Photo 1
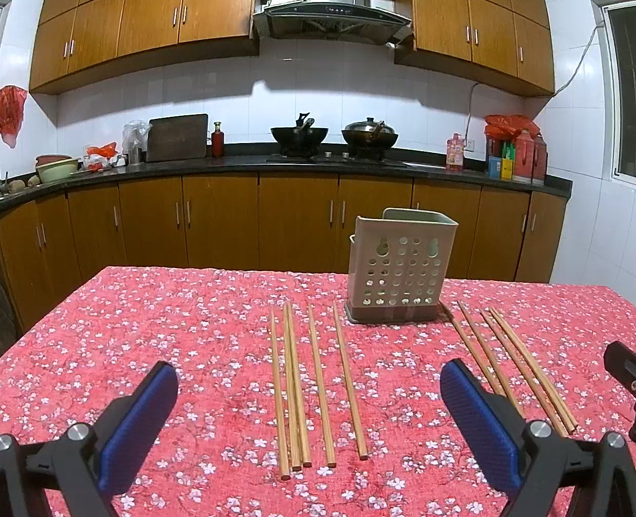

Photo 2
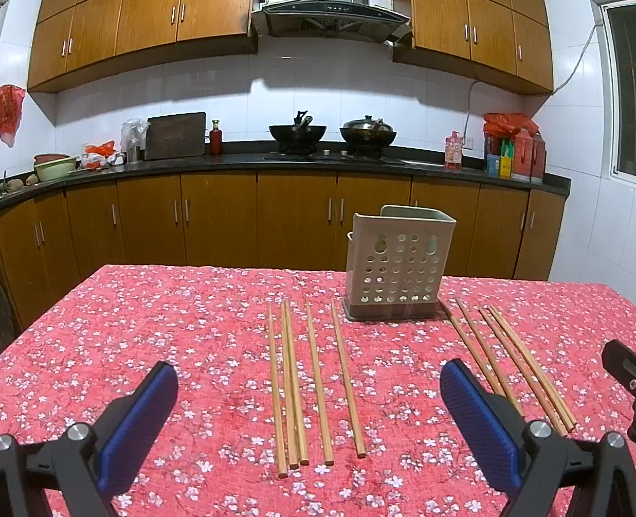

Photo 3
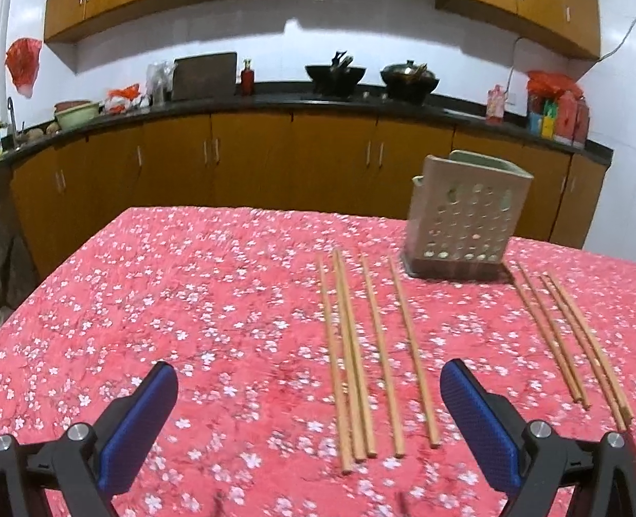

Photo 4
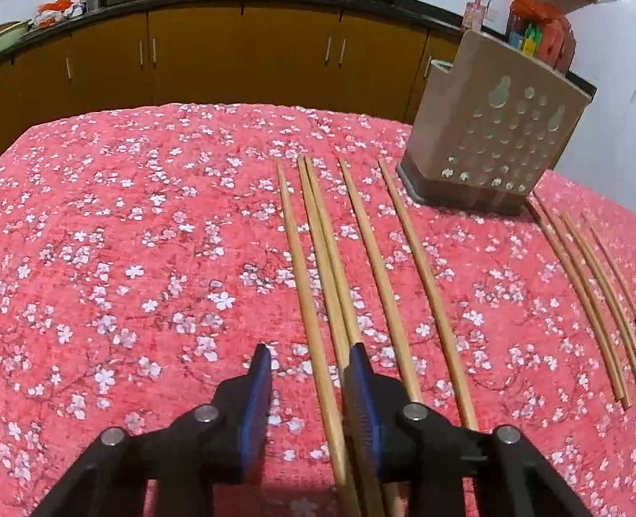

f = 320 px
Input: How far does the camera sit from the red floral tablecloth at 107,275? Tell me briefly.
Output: Estimated at 0.15 m.
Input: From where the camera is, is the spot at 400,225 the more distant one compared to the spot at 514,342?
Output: Yes
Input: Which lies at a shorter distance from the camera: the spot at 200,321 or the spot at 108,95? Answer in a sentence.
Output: The spot at 200,321 sits closer.
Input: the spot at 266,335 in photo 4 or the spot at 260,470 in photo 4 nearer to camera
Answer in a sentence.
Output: I'd say the spot at 260,470 in photo 4.
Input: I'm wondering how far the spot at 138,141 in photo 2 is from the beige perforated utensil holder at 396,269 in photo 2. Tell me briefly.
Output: Straight line: 1.99 m.
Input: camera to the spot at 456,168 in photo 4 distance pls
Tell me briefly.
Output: About 0.22 m.
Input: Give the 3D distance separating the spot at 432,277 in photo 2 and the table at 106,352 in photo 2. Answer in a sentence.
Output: I'd say 0.42 m.
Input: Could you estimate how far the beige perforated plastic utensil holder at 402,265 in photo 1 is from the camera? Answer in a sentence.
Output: The beige perforated plastic utensil holder at 402,265 in photo 1 sits about 0.39 m away.
